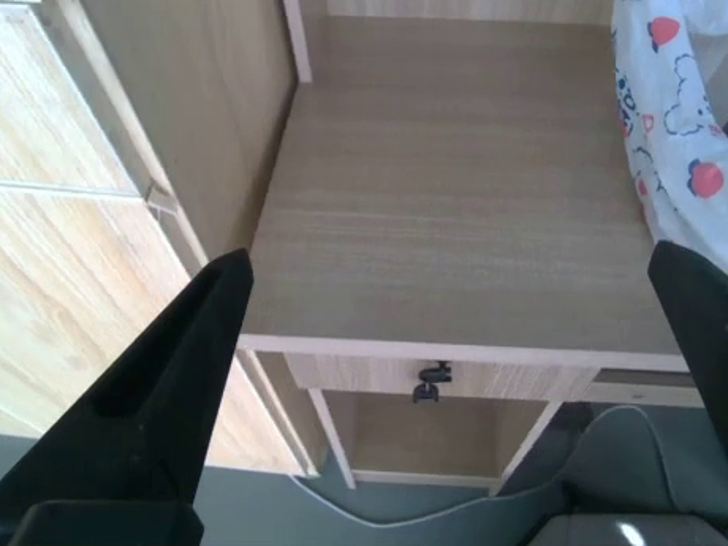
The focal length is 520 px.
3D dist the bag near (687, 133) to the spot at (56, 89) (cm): 40.2
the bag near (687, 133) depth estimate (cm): 35.9
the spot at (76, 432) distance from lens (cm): 7.9
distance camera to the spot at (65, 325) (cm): 54.8
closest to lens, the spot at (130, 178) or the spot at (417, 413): spot at (130, 178)
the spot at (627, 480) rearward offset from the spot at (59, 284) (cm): 50.8
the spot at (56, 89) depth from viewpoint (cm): 28.8
